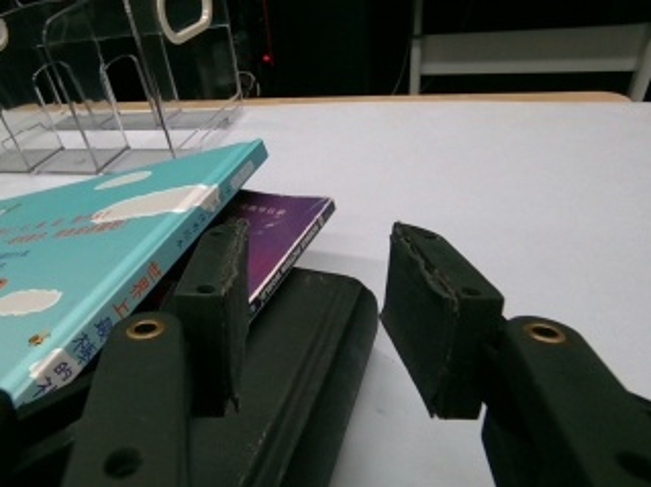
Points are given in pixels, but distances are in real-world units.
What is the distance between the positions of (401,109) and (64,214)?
30.8 cm

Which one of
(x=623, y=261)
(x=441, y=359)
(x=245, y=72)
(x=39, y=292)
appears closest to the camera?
(x=441, y=359)

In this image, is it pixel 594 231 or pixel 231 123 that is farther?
pixel 231 123

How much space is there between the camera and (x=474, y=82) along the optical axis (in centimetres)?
196.4

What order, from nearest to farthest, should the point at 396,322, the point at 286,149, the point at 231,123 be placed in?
the point at 396,322 → the point at 286,149 → the point at 231,123

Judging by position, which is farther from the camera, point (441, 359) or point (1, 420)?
point (441, 359)

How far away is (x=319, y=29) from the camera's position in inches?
68.46

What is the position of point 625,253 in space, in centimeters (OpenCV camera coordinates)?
(14.9, 0.5, 23.6)

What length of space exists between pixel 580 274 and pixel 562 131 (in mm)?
170

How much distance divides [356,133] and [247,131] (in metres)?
0.10

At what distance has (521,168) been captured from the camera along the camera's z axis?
1.028 feet

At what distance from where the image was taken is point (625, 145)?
1.070 ft

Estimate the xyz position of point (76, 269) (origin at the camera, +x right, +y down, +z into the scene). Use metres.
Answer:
(-0.089, 0.010, 0.150)

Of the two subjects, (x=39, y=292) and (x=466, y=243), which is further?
(x=466, y=243)

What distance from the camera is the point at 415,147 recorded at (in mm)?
351

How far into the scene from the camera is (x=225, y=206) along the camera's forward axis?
21.8cm

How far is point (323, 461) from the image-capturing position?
135 mm

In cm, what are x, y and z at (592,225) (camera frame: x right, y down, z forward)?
(14.6, -1.0, 25.7)

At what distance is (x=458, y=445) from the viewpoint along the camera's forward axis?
6.30 inches

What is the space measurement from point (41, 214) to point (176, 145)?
18.5 cm

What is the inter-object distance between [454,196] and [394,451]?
176 millimetres

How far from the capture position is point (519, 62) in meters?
1.68

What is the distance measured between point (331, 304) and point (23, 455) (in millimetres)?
120
